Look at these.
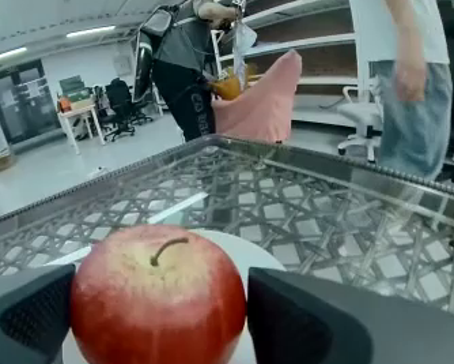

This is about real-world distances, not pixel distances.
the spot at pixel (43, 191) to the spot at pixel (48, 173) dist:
0.64 metres.
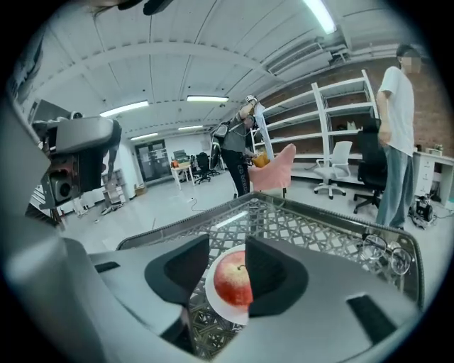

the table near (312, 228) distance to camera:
0.21 metres.
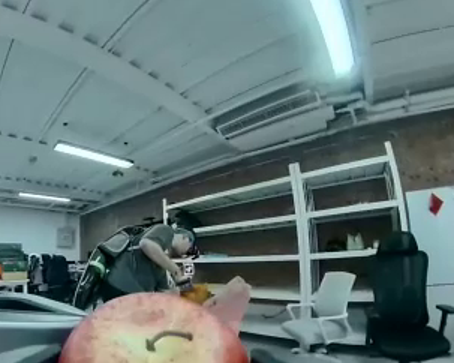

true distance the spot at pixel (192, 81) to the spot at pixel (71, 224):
4.58 metres.
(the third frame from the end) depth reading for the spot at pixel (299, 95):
2.72 metres.
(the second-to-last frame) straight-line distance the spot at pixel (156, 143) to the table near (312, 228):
6.11 metres.
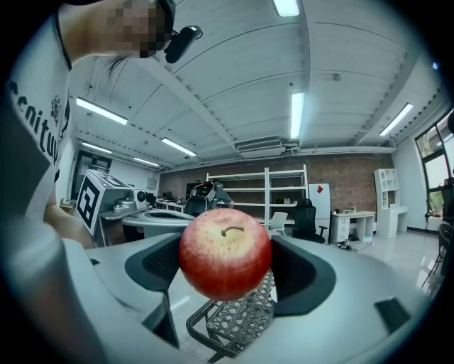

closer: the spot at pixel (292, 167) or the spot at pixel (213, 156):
The spot at pixel (292, 167).
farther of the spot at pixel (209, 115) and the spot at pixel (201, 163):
The spot at pixel (201, 163).
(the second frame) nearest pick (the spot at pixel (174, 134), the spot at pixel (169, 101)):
The spot at pixel (169, 101).
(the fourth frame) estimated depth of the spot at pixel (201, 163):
4.28 metres.
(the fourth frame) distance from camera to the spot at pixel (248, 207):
3.15 metres.
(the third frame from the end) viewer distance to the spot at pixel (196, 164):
4.36 metres.
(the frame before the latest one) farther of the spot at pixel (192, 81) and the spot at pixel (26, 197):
The spot at pixel (26, 197).
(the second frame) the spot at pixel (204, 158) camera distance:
3.85 metres.
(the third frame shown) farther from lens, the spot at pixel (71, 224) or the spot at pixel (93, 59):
The spot at pixel (71, 224).
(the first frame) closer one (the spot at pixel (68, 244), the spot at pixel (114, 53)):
The spot at pixel (68, 244).
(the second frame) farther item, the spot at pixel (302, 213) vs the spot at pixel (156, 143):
The spot at pixel (156, 143).
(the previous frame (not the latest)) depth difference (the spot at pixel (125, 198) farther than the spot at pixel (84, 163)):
1.24 metres.
